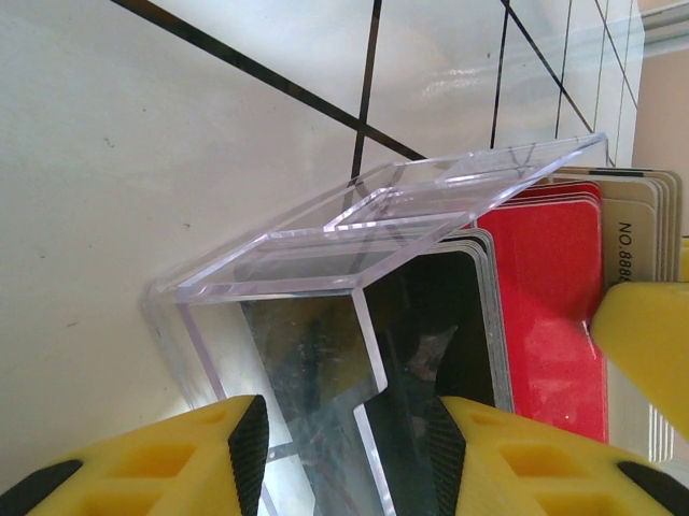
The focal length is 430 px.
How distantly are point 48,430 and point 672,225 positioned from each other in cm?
13.7

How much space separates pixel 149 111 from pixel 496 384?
3.69 inches

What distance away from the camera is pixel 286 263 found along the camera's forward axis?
0.091m

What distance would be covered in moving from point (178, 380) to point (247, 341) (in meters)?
0.018

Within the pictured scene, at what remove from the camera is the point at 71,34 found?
7.8 centimetres

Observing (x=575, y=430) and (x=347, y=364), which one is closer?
(x=347, y=364)

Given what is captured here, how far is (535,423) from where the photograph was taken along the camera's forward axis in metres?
0.075

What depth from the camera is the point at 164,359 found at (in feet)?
0.311

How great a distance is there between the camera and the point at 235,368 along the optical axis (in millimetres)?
107

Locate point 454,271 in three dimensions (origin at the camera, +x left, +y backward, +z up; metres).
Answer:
(-0.022, -0.083, -0.002)

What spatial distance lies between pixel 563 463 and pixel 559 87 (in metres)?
0.291

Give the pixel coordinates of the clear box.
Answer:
[322,231]

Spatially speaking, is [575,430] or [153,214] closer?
[153,214]

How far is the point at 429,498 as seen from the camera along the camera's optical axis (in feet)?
0.324

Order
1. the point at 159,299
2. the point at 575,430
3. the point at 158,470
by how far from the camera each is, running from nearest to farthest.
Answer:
the point at 158,470
the point at 159,299
the point at 575,430

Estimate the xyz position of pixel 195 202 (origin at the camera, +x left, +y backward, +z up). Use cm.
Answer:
(3.4, -9.8, 1.3)

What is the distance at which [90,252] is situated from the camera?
8.2cm

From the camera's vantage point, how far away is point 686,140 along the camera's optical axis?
1.731ft
